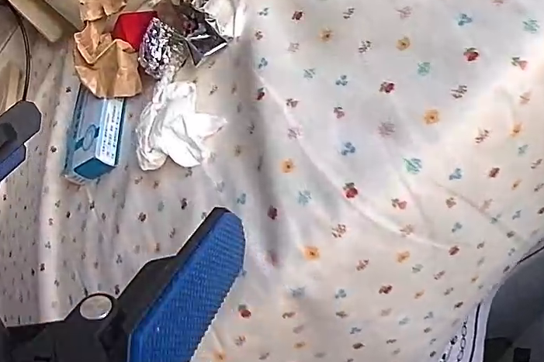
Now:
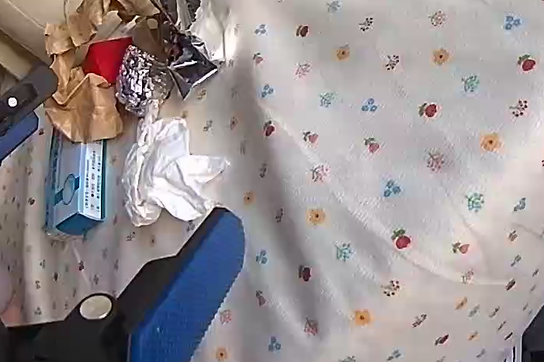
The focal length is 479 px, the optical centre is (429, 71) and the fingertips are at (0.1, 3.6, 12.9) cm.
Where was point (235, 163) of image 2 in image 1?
[231, 121]
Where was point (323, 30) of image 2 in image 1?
[314, 16]
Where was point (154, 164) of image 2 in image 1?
[164, 118]
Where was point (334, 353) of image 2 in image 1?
[287, 282]
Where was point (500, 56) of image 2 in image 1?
[451, 47]
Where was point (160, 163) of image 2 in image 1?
[169, 117]
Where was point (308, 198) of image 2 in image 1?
[283, 151]
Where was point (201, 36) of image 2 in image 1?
[214, 13]
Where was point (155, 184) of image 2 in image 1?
[163, 135]
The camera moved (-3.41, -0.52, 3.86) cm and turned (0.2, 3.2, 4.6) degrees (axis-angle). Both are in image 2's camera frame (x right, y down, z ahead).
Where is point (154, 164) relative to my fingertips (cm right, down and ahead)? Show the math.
In image 1: (164, 118)
Lens distortion: significant, but it mostly cancels in the depth
Without the rotation = (164, 118) rotated by (-0.2, -3.2, -4.6) degrees = (133, 144)
Shift in x = 133 − 154 = -21 px
Pixels from centre = 133 − 429 = -296 px
Depth = (focal length × move right − pixels from centre × move ahead) ÷ shift = (479 × (-3.41) − (-296) × 3.86) ÷ (-21) = (-1633.39 − (-1142.56)) ÷ (-21) = -490.83 ÷ (-21) = 23.4 cm
Right of the camera ≈ -15.5 cm
Down from the camera ≈ 5.2 cm
From the fingertips = (right, down, depth) − fingertips = (-15.5, 5.2, 23.4) − (0.1, 3.6, 12.9) = (-15.6, 1.6, 10.5) cm
Is that point where the fingertips would close? no
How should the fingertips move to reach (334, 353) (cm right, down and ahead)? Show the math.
In image 1: (287, 282)
Lens distortion: significant, but it mostly cancels in the depth
Without the rotation = (287, 282) rotated by (-0.2, -3.2, -4.6) degrees = (275, 300)
Shift in x = 275 − 334 = -59 px
Pixels from centre = 275 − 429 = -154 px
Depth = (focal length × move right − pixels from centre × move ahead) ÷ shift = (479 × (-3.41) − (-154) × 3.86) ÷ (-59) = (-1633.39 − (-594.44)) ÷ (-59) = -1038.95 ÷ (-59) = 17.6 cm
Right of the camera ≈ -4.1 cm
Down from the camera ≈ 12.1 cm
From the fingertips = (right, down, depth) − fingertips = (-4.1, 12.1, 17.6) − (0.1, 3.6, 12.9) = (-4.2, 8.5, 4.7) cm
Is that point where the fingertips would close? no
